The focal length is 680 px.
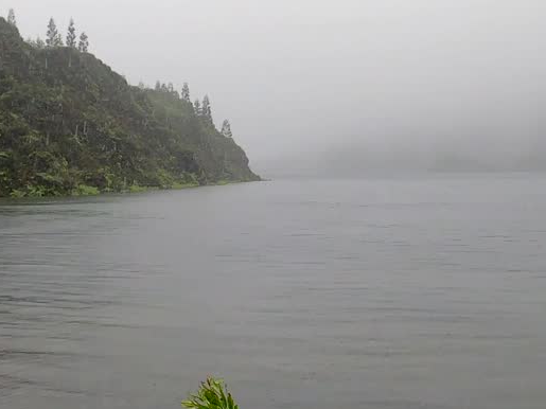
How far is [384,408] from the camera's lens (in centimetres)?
1283

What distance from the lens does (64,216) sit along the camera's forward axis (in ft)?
236

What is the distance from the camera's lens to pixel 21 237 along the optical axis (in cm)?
4945

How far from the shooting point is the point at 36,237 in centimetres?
4933

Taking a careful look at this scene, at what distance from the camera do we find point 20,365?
17.3m

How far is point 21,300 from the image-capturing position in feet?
85.4

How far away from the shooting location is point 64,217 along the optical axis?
70.2 metres
